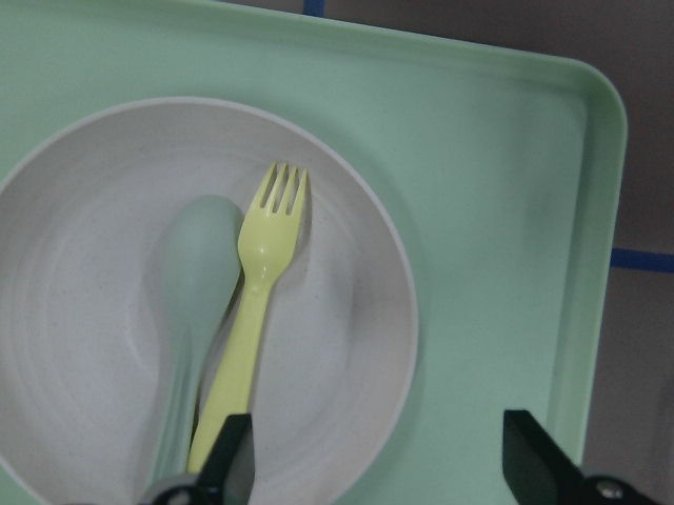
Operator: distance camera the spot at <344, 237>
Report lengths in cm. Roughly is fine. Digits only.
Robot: 24
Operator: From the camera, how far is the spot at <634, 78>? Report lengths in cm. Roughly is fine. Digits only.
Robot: 26
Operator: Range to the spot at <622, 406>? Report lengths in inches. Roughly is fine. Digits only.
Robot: 10
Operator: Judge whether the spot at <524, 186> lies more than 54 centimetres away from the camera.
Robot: no
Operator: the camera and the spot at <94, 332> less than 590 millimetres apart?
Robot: yes
